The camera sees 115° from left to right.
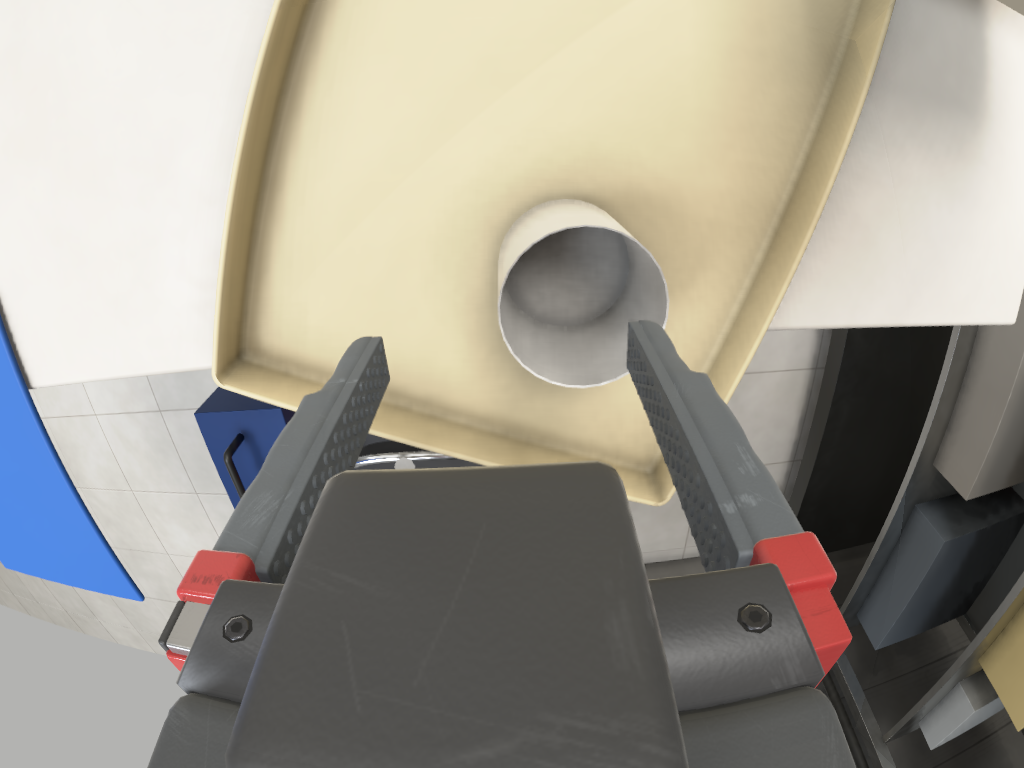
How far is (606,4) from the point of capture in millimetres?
195

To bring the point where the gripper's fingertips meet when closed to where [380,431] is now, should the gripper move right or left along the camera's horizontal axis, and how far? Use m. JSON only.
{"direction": "left", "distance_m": 0.069}

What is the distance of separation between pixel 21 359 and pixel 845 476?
1.593m

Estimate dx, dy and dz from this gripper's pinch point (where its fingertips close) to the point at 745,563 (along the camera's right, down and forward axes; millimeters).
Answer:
(42, 42, -91)

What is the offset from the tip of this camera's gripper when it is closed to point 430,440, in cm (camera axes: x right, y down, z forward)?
(-4.3, 4.2, 10.9)

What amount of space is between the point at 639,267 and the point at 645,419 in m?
0.107

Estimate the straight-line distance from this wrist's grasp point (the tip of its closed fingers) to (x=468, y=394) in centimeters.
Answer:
13.0

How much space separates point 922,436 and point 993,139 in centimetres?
75.2

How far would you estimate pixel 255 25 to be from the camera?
19.4 cm

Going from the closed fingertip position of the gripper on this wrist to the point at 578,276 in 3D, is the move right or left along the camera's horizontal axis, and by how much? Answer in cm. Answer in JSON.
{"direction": "right", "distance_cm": 3.7}

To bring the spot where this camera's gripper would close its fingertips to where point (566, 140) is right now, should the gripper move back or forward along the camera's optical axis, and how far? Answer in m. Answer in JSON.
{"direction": "forward", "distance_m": 0.060}

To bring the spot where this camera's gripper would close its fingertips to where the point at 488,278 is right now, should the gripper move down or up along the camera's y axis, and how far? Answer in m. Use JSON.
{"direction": "up", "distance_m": 0.044}

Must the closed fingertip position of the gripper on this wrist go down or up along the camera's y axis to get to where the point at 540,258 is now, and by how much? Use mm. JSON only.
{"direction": "up", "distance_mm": 53}

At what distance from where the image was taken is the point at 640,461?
12.58 inches

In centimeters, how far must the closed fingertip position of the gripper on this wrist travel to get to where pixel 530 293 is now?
10.2

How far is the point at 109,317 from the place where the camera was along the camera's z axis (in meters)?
0.267

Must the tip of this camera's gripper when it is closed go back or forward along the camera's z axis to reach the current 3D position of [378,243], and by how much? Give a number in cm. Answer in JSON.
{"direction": "forward", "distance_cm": 8.4}

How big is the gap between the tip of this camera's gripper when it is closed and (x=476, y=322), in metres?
0.109

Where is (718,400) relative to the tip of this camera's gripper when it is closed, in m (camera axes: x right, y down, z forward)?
(0.052, 0.015, -0.052)

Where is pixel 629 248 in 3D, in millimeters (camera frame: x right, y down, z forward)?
(59, -68, 246)
